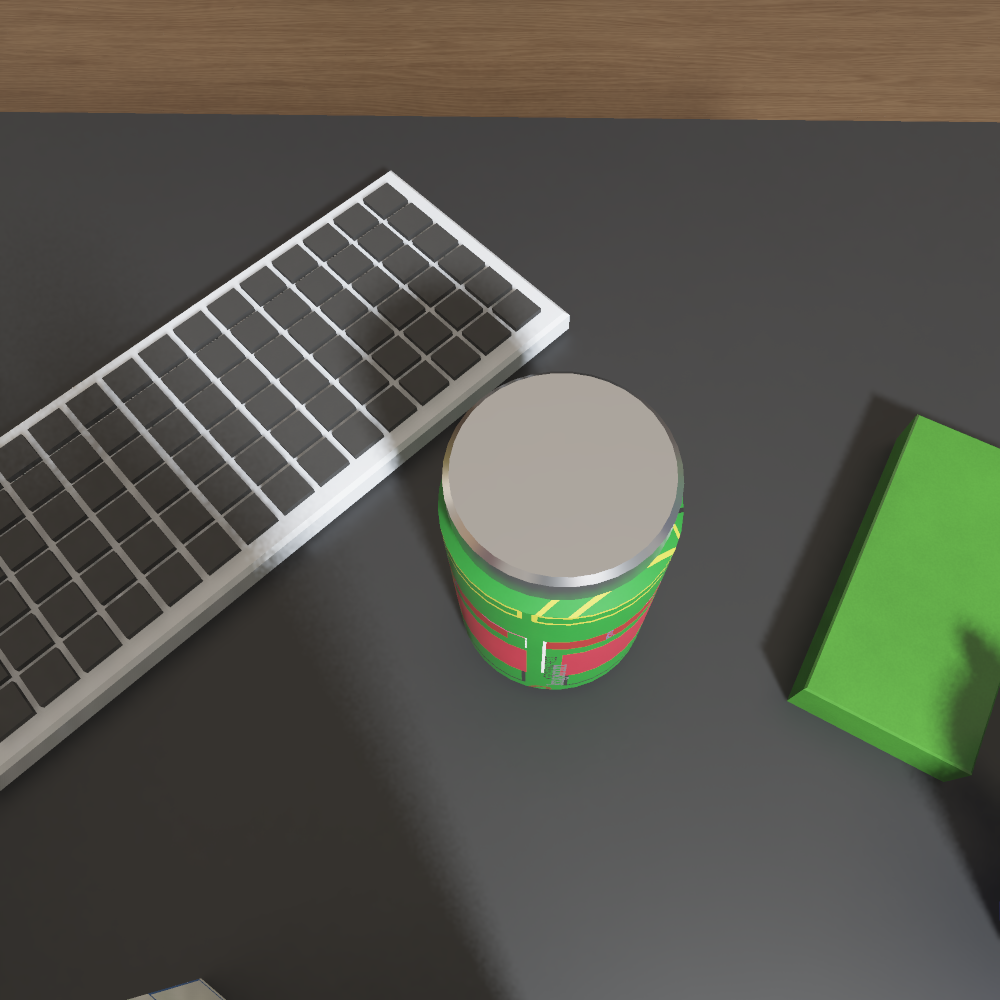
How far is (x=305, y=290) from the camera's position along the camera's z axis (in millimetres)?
387

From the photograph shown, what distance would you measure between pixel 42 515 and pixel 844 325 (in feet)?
1.208

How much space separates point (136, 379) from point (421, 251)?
0.145 meters

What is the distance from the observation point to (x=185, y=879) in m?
0.296

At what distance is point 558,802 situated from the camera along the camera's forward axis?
0.996 ft

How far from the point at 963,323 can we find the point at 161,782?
1.325ft

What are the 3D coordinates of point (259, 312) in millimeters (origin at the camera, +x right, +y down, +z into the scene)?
(-113, -88, 386)

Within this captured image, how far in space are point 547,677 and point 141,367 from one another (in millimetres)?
233

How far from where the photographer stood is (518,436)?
232 millimetres

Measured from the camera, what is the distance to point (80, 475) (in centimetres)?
35.1

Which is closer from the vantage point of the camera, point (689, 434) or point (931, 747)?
point (931, 747)

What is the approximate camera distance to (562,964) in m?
0.281

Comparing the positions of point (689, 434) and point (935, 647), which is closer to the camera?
point (935, 647)

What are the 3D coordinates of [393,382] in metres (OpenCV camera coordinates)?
(-0.048, -0.053, 0.367)

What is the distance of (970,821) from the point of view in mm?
297

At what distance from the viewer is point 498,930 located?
28.6 centimetres

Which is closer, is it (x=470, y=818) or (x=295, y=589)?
(x=470, y=818)
